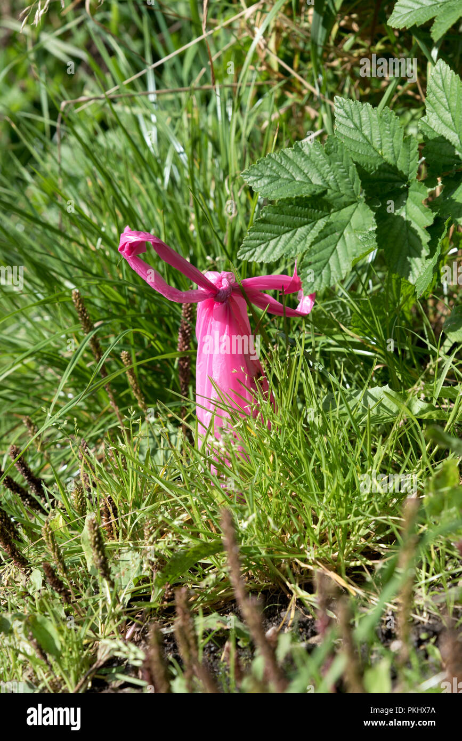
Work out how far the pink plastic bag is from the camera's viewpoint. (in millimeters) Depth: 873 millimeters.
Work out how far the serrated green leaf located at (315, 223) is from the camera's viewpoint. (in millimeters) Depth: 839 millimeters.
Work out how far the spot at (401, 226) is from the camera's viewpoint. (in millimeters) Depth: 829 millimeters.
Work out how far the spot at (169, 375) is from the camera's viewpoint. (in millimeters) Depth: 1085 millimeters.
